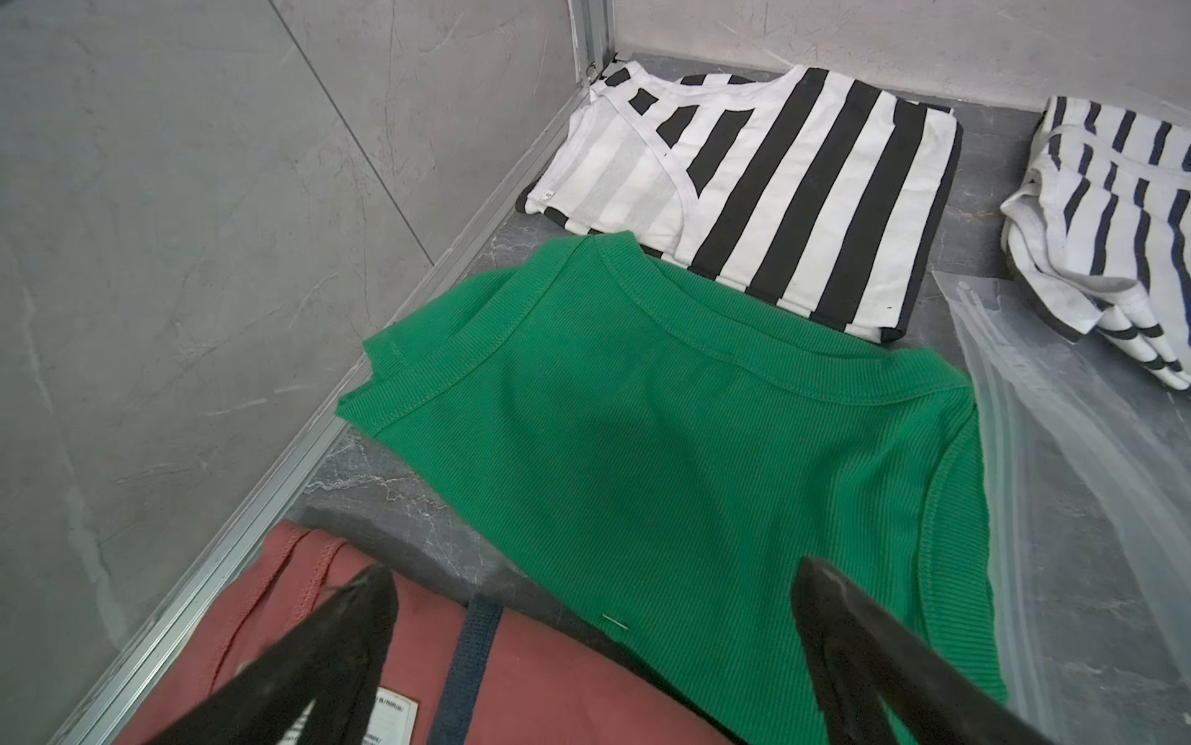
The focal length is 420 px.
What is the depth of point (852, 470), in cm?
18.9
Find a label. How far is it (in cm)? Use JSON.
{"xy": [394, 712], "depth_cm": 16.9}
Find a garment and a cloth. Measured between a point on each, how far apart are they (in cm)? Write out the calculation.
Garment: at (667, 438), depth ≈ 21.6 cm
Cloth: at (1073, 272), depth ≈ 22.7 cm
Offset across the image ≈ 23.9 cm
Depth offset = 22.7 - 21.6 = 1.1 cm
Distance = sqrt(offset across the image^2 + depth offset^2) = sqrt(23.9^2 + 1.1^2) = 23.9 cm
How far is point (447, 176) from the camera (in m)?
0.351
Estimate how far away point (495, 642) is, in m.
0.173
